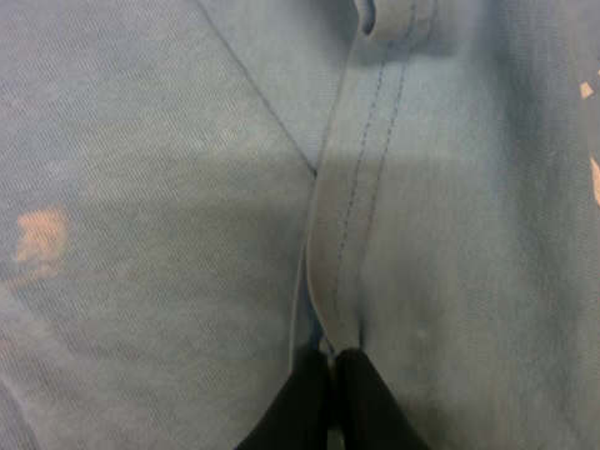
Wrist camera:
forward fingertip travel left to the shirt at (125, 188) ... 1 inch
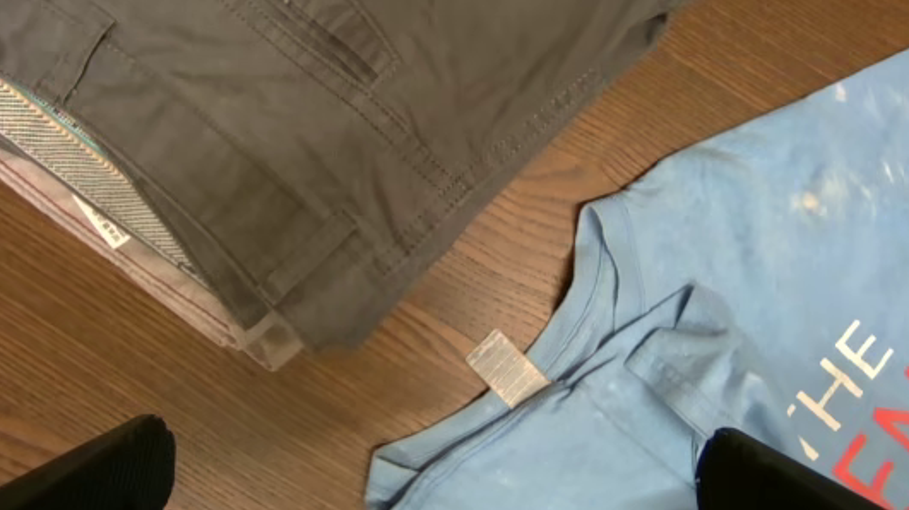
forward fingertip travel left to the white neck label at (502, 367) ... 7 inches
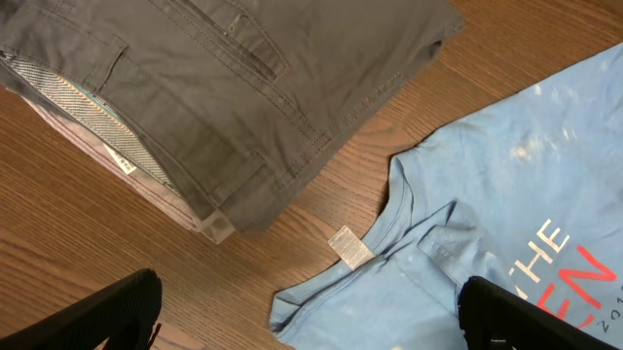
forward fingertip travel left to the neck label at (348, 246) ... 7 inches
